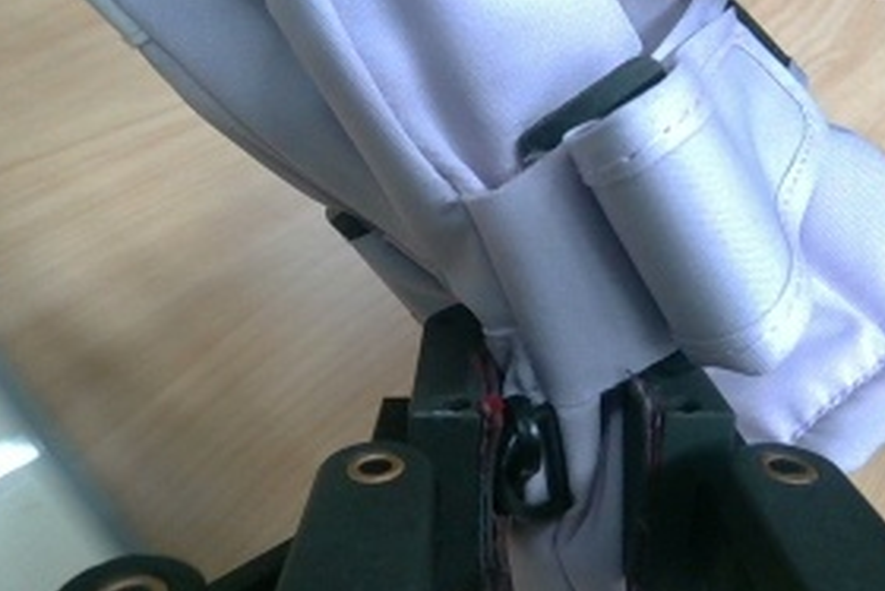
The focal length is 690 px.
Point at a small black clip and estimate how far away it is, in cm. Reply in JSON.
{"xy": [529, 453], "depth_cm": 8.7}
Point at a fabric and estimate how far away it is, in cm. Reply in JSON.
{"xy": [715, 235], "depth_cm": 7.7}
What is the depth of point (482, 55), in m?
0.076
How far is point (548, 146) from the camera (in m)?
0.079
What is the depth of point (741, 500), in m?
0.070
